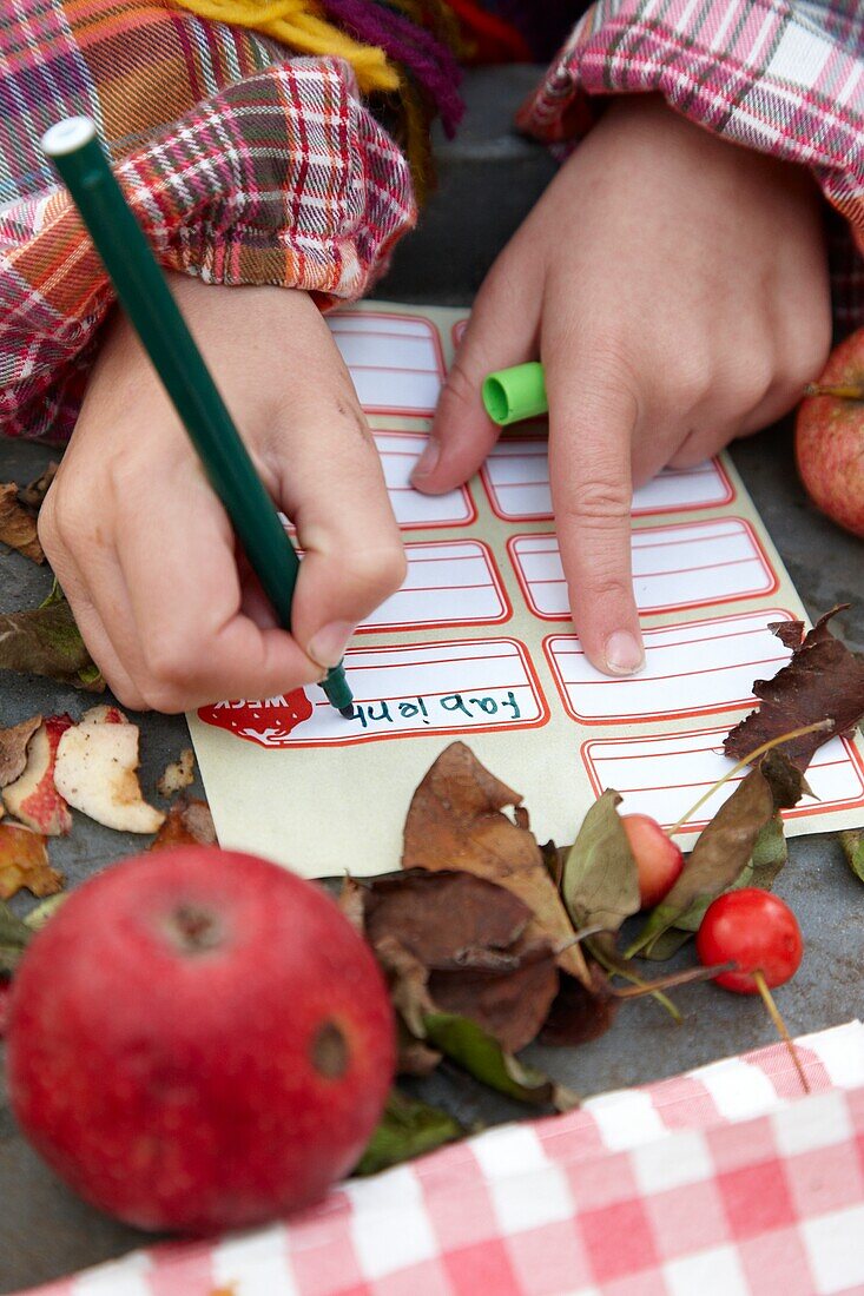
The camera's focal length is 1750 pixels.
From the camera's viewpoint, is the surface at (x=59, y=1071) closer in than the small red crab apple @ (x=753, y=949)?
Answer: Yes
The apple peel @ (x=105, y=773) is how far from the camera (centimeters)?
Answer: The apple peel @ (x=105, y=773) lies at roughly 32.3 centimetres from the camera.
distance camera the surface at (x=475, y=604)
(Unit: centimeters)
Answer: The photo places the surface at (x=475, y=604) at a depth of 37.2 centimetres.
